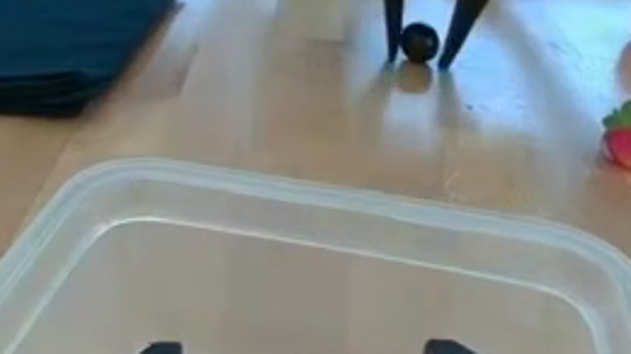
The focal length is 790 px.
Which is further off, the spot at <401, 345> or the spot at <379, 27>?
The spot at <379, 27>

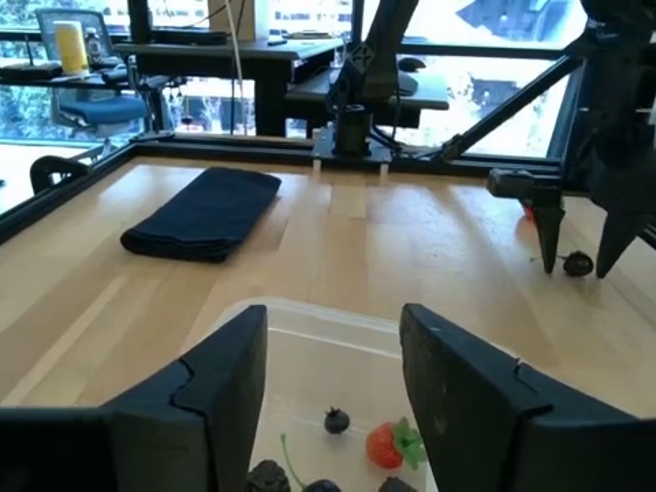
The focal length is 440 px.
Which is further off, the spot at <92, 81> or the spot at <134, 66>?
The spot at <92, 81>

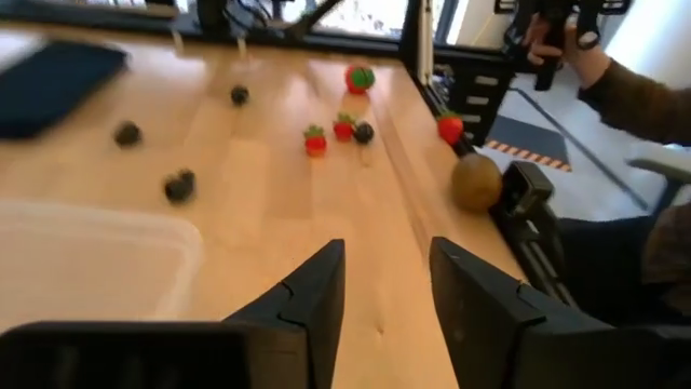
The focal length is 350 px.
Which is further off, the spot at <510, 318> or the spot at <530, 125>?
The spot at <530, 125>

